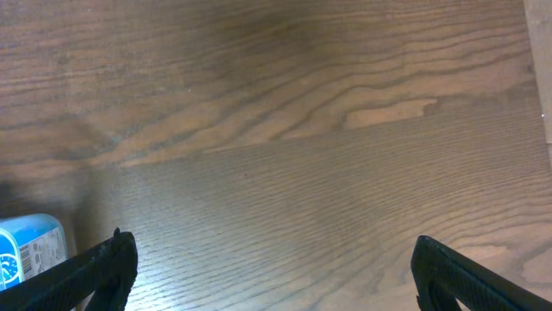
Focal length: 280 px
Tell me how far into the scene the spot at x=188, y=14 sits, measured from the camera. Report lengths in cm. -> 26.6cm, roughly.
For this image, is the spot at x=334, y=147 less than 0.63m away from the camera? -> Yes.
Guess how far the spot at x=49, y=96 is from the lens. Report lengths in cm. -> 23.9cm or so.
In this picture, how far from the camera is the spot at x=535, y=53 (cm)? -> Looks like 35.5cm.
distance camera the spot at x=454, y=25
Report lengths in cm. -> The camera is 33.1cm from the spot at x=454, y=25.
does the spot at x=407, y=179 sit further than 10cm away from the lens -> Yes.
